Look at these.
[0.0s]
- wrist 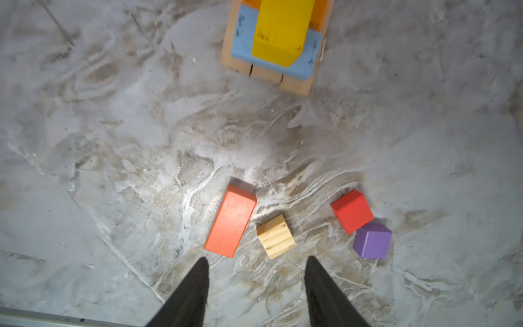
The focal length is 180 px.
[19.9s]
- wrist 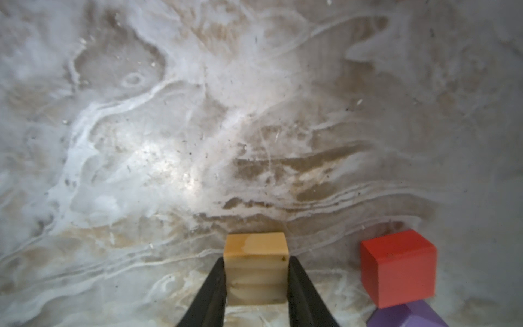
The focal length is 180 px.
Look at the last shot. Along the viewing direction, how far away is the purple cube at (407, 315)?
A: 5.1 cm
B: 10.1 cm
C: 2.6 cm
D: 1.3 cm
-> B
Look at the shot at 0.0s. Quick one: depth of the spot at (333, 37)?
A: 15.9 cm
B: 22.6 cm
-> A
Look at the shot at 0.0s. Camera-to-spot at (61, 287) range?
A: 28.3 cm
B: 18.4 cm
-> B
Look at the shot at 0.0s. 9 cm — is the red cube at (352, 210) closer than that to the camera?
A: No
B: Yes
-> A
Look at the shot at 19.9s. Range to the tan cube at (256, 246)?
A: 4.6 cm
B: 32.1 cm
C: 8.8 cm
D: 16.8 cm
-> C
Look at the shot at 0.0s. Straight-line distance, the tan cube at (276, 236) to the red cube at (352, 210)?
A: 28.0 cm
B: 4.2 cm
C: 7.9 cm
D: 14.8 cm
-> C
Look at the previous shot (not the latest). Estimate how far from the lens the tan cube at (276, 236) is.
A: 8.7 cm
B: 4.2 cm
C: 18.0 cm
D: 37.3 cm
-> C
